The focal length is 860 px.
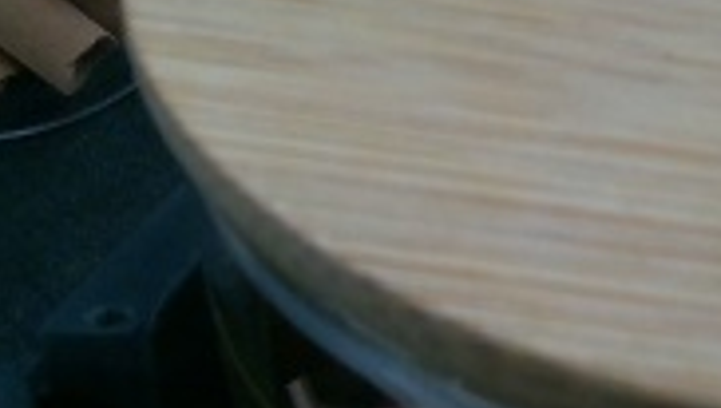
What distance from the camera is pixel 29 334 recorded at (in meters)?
0.14

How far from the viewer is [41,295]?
0.464 feet

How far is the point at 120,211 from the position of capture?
6.05 inches

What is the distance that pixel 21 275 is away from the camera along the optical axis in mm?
145
